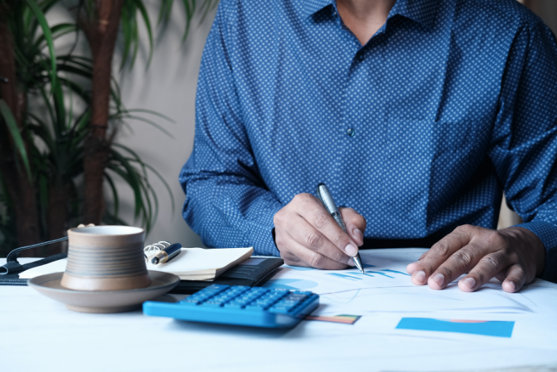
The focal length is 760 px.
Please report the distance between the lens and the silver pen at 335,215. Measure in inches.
35.8 in.

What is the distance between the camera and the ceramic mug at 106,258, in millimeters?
That's 657 mm.

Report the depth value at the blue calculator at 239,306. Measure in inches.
It's roughly 25.3 in from the lens.

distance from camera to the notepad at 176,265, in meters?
0.814 m.

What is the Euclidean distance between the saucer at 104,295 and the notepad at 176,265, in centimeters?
About 16.5 cm.

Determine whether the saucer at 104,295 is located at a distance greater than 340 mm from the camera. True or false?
True

